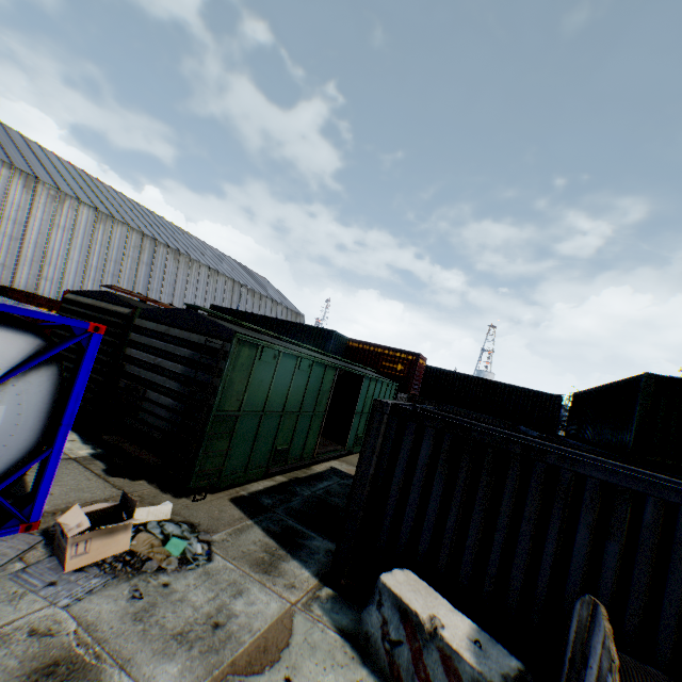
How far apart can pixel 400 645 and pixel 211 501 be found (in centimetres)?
460

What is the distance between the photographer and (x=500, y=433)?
6.96 m

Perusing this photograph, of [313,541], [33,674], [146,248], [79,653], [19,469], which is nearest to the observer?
[33,674]

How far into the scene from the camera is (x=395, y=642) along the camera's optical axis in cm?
401

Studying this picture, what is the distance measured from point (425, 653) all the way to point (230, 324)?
7.01 metres

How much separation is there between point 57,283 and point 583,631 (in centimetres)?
3486

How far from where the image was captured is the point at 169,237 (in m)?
39.9

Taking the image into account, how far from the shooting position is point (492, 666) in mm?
3387

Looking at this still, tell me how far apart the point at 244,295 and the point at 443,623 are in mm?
46582

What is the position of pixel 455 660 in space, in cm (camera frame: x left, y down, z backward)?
(-117, 325, -347)

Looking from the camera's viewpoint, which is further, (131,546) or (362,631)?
(131,546)

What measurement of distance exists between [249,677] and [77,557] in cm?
259

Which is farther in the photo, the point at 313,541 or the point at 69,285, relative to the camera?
the point at 69,285

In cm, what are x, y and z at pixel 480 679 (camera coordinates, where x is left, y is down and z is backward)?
(-133, 324, -327)

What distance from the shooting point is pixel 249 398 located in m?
7.79

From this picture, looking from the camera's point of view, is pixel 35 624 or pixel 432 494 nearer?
pixel 35 624

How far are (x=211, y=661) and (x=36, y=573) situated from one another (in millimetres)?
2411

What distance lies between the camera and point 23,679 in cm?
296

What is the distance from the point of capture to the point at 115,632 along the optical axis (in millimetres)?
3617

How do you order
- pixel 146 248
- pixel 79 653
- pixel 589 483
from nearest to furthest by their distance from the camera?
pixel 79 653 < pixel 589 483 < pixel 146 248

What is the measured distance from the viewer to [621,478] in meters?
4.20

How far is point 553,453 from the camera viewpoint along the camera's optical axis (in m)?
4.52

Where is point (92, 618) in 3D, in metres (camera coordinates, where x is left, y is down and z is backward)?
(2.70, 3.01, -3.70)
